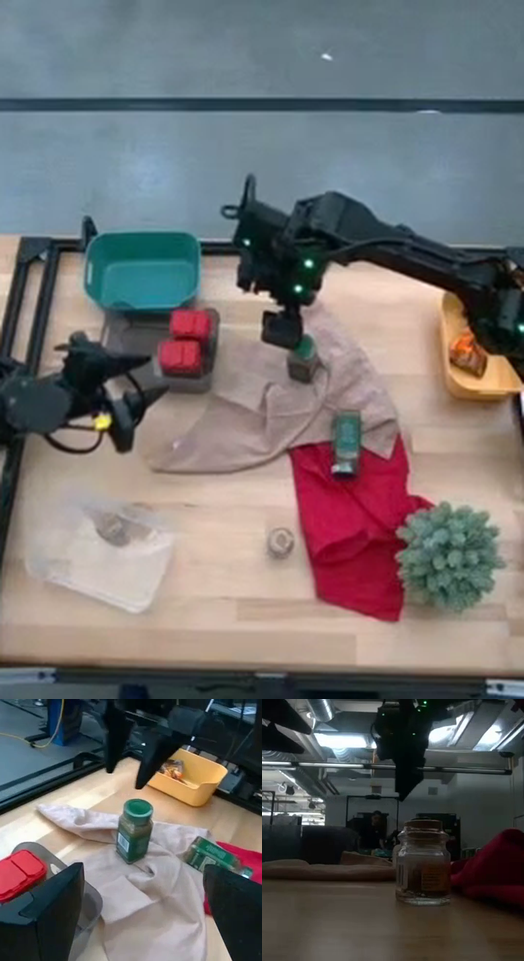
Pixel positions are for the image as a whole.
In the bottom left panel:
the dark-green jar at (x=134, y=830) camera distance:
35.7 centimeters
